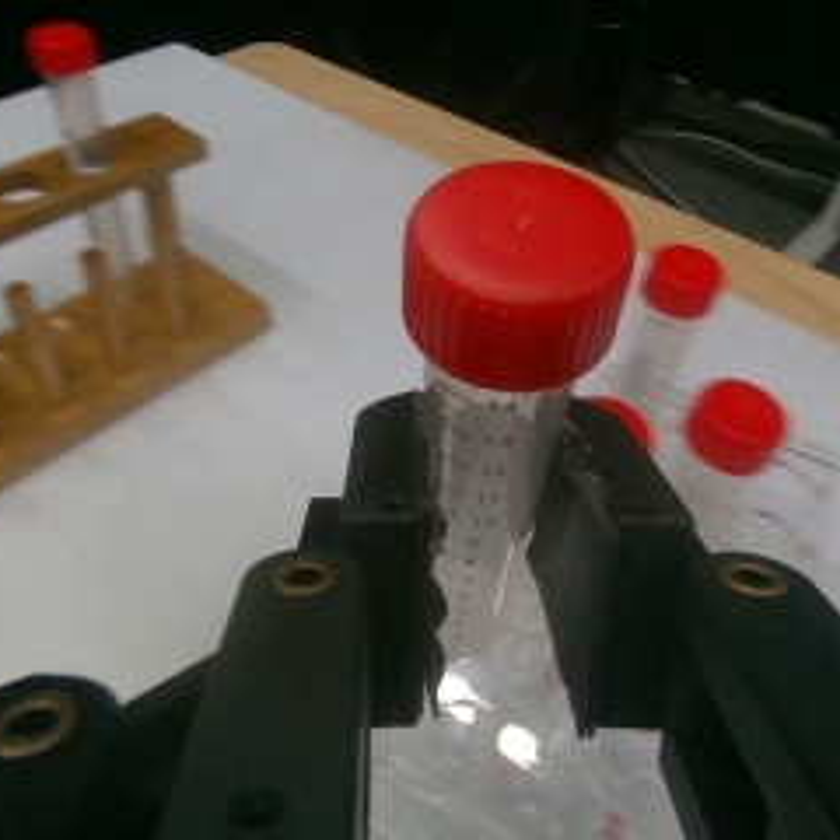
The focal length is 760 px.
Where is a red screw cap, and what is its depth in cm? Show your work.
Position in the image: (519, 246)
Endpoints: (507, 390), (526, 163)
Span in the image = √((526 − 507)² + (390 − 163)²) = 228 px
Physical span ≈ 1.7 cm
Depth = focal length × physical span ÷ span in the image = 760 × 1.7 ÷ 228 = 5.7 cm
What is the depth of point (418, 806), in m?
0.170
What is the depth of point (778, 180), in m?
1.823
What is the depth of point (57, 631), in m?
0.255
